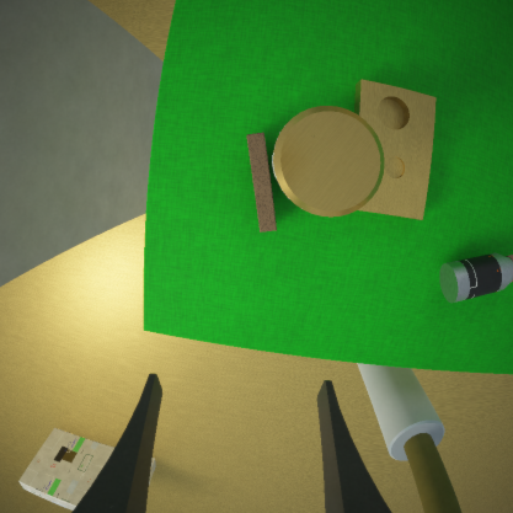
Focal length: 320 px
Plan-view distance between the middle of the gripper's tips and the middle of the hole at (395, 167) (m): 0.15
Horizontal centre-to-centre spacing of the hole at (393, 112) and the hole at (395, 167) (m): 0.05
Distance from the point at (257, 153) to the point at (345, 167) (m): 0.10
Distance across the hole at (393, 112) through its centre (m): 0.03
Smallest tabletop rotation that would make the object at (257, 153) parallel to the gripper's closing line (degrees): 80
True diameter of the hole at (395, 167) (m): 0.02
